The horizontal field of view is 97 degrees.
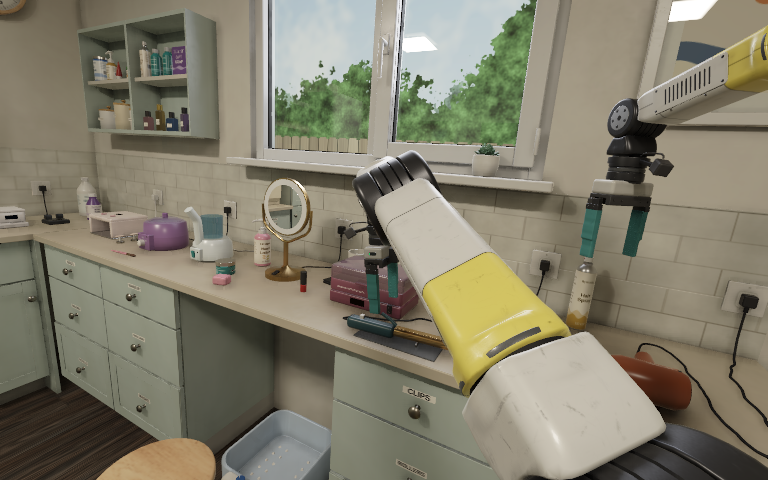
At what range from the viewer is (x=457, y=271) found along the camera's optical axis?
29.8 centimetres

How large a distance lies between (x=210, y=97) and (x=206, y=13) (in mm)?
384

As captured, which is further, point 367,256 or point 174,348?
point 174,348

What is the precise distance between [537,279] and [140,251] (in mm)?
1584

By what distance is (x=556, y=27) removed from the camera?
102.2 centimetres

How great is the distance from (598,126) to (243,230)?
1.529 meters

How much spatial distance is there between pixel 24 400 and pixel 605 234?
2.716 m

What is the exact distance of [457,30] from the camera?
2608 mm

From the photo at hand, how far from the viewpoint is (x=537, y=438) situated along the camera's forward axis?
18.9 cm

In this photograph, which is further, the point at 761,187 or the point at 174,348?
the point at 174,348

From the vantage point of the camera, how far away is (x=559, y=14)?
3.325ft

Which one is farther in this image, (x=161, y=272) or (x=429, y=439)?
(x=161, y=272)

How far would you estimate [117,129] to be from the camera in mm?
1809

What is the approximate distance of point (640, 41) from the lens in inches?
35.98

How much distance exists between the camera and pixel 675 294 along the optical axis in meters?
0.965

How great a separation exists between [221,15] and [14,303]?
5.470ft

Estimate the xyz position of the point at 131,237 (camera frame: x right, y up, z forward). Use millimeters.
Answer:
(-1238, 12, 1685)

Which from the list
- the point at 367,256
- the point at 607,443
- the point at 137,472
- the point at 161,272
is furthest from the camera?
the point at 161,272

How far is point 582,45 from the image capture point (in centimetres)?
97.2

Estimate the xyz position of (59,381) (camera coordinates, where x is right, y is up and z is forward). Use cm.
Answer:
(-170.4, -74.3, 180.4)

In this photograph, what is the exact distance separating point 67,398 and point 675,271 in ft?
8.814

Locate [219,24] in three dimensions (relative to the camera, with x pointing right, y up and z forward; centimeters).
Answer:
(-75.2, 98.5, 157.1)

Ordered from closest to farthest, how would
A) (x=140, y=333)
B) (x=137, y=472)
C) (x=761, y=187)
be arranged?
(x=761, y=187) → (x=137, y=472) → (x=140, y=333)
